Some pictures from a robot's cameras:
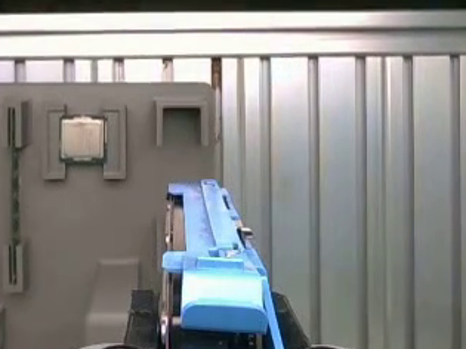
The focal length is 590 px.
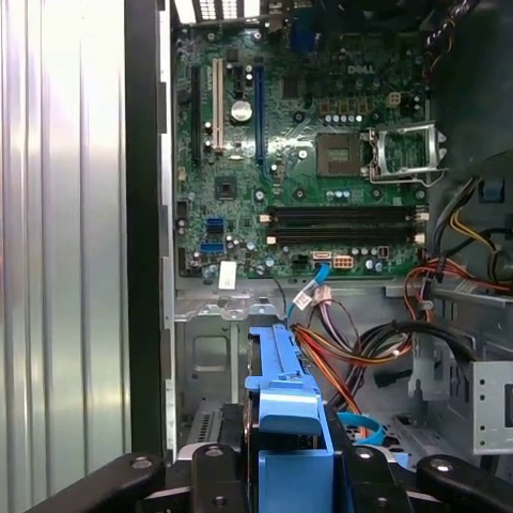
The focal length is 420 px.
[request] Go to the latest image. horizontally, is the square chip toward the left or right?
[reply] right
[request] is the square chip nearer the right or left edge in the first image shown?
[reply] left
